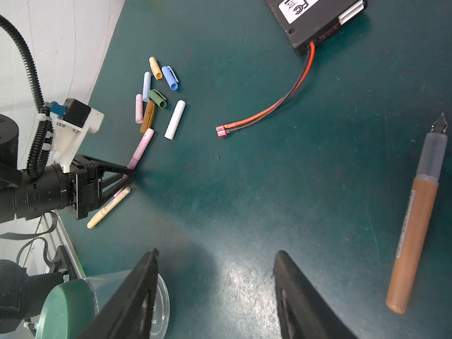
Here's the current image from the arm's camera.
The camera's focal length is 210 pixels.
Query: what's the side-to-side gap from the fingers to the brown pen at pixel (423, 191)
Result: right 5.4 inches
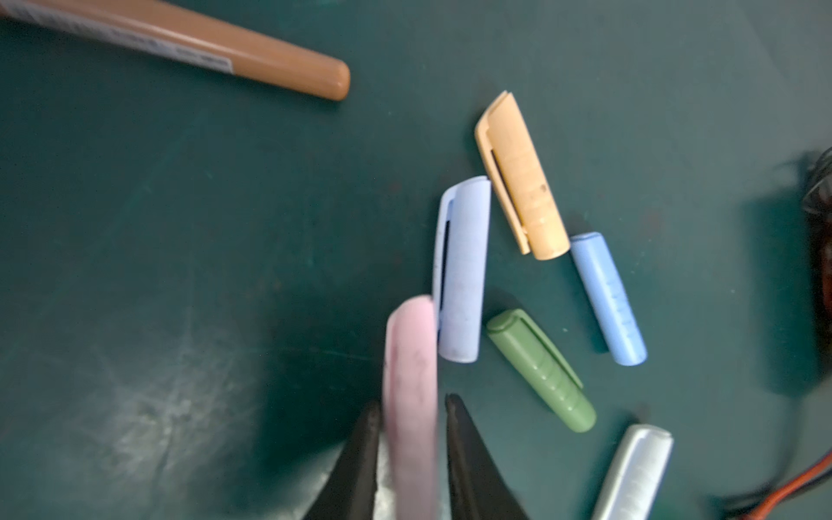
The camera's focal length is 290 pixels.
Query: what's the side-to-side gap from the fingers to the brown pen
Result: left 2.4 inches
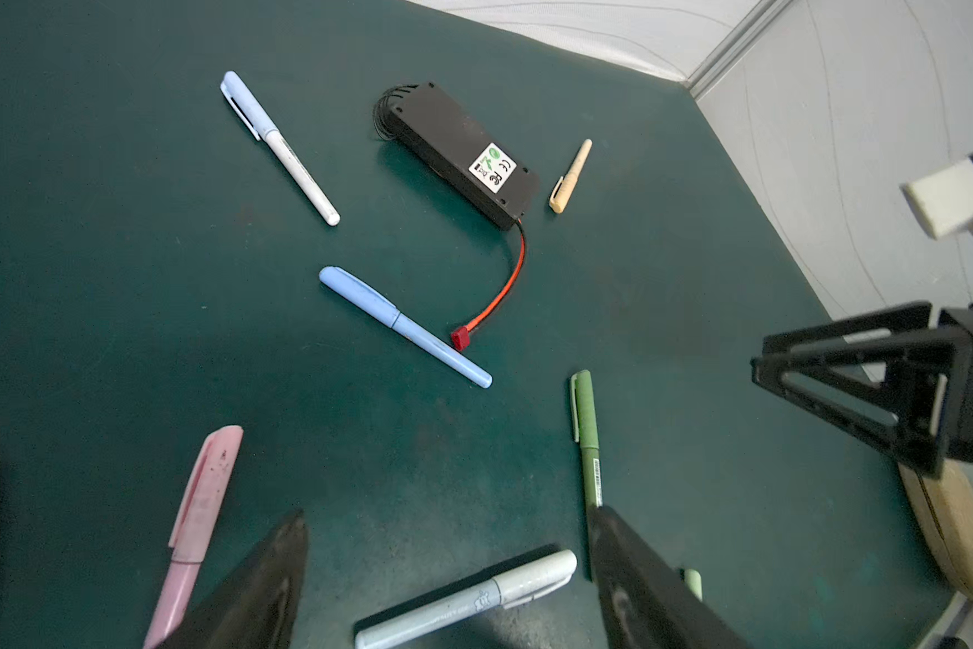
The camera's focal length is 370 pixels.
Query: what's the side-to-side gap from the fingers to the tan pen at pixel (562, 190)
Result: right 5.0 inches
